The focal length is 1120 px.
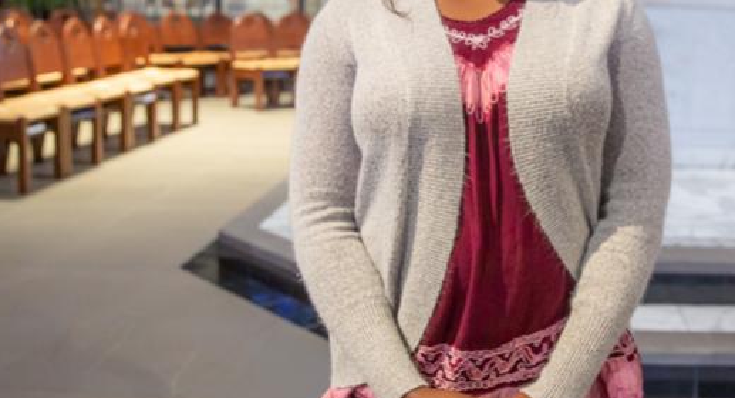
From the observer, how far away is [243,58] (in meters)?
10.8

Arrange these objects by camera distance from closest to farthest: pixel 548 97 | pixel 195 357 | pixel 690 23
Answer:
pixel 548 97 → pixel 195 357 → pixel 690 23

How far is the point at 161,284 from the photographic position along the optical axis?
479cm

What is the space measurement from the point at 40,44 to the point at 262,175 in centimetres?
188

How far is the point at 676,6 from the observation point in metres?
6.05

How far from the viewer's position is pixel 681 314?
13.2 feet

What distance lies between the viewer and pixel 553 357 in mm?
1343

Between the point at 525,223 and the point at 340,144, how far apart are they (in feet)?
0.84

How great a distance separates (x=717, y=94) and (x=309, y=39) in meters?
5.15

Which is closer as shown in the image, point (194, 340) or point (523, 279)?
point (523, 279)

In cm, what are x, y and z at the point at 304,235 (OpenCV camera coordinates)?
(-8, 5, 144)

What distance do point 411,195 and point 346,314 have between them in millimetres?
168

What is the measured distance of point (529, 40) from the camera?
4.40 ft

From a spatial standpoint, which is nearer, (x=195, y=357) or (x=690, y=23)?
(x=195, y=357)

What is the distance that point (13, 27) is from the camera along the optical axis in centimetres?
757

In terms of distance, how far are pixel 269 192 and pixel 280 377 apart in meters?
2.45

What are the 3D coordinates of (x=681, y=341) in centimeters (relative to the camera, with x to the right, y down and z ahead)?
(103, 47, 363)

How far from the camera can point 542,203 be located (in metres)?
1.34

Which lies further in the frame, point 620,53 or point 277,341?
point 277,341

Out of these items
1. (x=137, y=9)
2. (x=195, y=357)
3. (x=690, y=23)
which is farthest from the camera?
(x=137, y=9)

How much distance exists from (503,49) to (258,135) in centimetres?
762

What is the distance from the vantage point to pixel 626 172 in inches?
54.8

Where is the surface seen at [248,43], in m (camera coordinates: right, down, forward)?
(-1.14, -1.51, 10.99)
